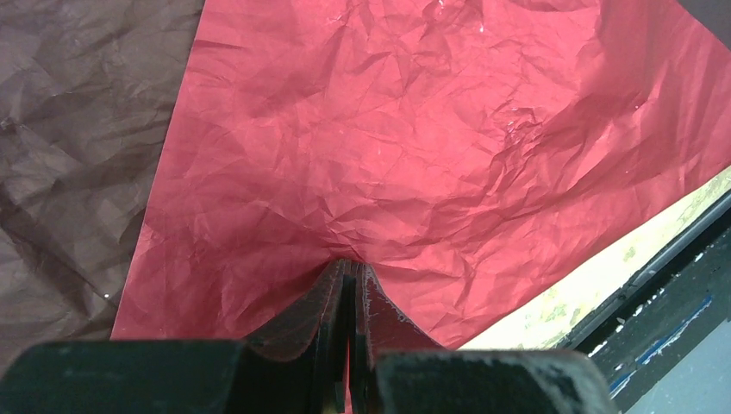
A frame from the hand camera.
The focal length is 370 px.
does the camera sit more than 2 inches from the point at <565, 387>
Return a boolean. false
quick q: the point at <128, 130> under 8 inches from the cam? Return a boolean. true
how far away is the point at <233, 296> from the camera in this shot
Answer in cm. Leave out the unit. 13.9
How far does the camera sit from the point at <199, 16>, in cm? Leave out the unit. 10.6
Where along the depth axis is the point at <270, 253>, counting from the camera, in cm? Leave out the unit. 13.9
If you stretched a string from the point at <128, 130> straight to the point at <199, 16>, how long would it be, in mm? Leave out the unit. 39
